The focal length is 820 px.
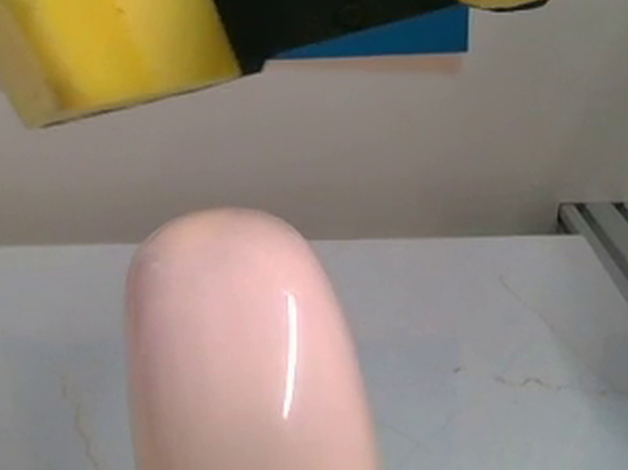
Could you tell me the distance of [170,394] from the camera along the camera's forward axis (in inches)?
2.51

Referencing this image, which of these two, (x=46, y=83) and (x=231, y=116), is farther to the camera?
(x=231, y=116)

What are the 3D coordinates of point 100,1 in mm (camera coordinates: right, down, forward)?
(-26, -29, 99)

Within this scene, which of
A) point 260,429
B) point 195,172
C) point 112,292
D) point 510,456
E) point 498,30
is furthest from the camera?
point 195,172

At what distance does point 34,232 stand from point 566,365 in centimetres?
45.9

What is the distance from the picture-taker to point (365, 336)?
490 millimetres

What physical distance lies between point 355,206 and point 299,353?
617 millimetres

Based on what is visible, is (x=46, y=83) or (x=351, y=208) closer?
(x=46, y=83)

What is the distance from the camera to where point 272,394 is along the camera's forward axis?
6.4 cm

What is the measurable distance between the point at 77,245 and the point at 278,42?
0.574 metres

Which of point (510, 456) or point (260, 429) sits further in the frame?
point (510, 456)

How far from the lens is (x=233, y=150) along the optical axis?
66.6 cm

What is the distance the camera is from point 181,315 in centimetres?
6.6

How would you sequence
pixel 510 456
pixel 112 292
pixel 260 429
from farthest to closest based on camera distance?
1. pixel 112 292
2. pixel 510 456
3. pixel 260 429

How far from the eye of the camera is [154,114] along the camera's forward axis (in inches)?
25.88

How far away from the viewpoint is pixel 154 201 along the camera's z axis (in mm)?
683

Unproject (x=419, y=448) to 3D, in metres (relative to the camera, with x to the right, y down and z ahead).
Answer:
(0.050, 0.101, 0.390)

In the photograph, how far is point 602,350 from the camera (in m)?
0.464

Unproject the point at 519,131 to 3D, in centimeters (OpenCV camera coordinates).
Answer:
(16.1, -8.2, 65.6)

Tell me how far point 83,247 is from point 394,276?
0.246m

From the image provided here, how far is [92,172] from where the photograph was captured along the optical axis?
0.676 meters

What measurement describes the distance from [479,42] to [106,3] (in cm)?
56.4

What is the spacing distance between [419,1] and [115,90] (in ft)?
0.248
